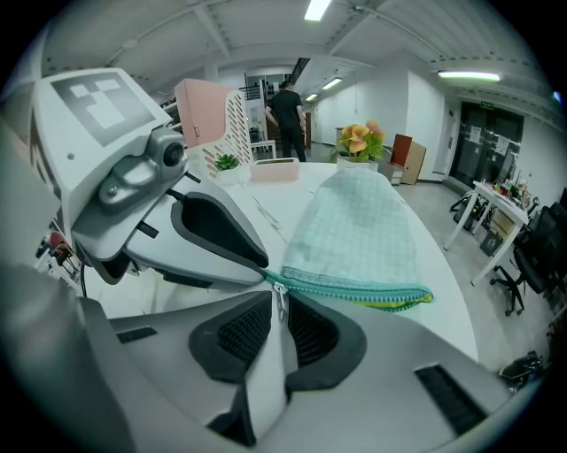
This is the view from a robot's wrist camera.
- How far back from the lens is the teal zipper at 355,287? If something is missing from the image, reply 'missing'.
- 8.7 centimeters
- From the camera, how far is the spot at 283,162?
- 34.0 centimeters
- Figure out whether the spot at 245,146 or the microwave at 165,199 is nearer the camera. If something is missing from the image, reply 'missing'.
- missing
